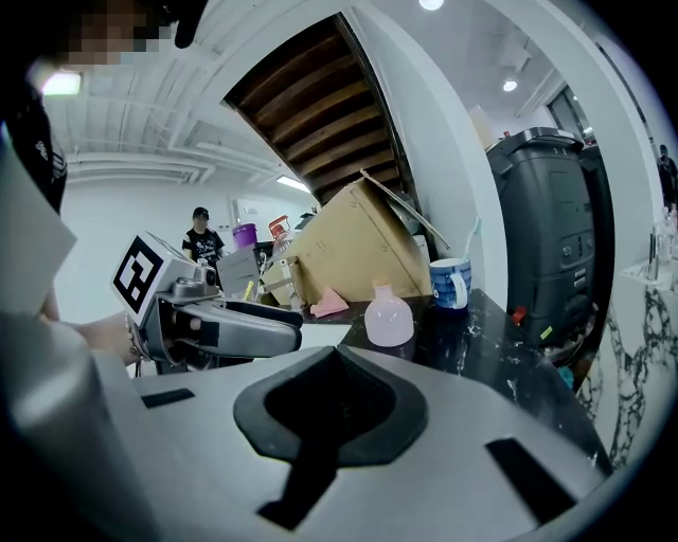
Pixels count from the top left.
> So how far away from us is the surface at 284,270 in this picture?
Around 1.6ft.
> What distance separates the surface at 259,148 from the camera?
Around 6.5ft.
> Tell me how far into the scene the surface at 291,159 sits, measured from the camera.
Around 5.6ft.
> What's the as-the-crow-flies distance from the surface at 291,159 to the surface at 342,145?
Around 2.1ft.
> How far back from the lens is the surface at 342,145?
Around 5.4ft.
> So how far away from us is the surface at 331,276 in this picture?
Around 1.5ft.
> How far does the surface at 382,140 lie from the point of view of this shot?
Around 4.9ft.
